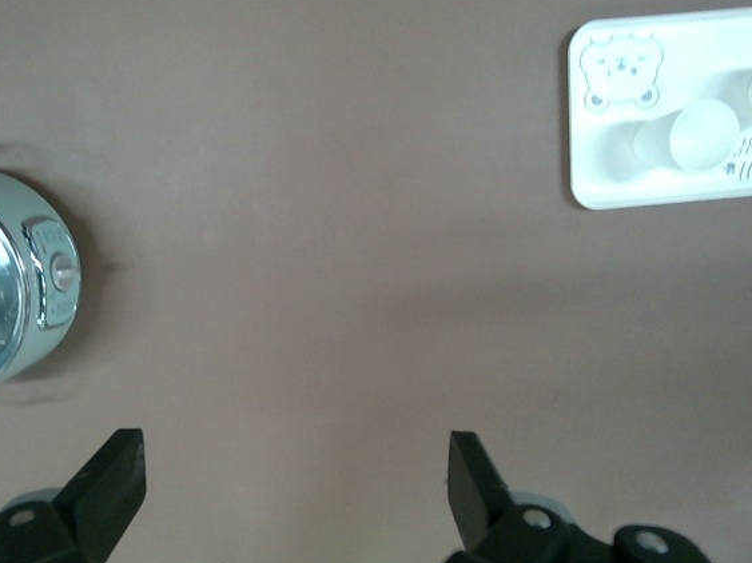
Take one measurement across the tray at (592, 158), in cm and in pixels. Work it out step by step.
Actual size ≈ 22.4 cm
Edges: (658, 16), (663, 203)
Size in pixels = √((663 − 658)² + (203 − 16)²) = 187 px
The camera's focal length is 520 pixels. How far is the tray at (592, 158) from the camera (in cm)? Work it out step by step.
Distance = focal length × actual size ÷ size in pixels = 520 × 22.4 ÷ 187 = 62.3 cm
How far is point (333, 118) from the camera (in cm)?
62.0
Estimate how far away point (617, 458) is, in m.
0.695
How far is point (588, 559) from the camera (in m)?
0.100
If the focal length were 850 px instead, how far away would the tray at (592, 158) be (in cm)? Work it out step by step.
Distance = focal length × actual size ÷ size in pixels = 850 × 22.4 ÷ 187 = 101.8 cm
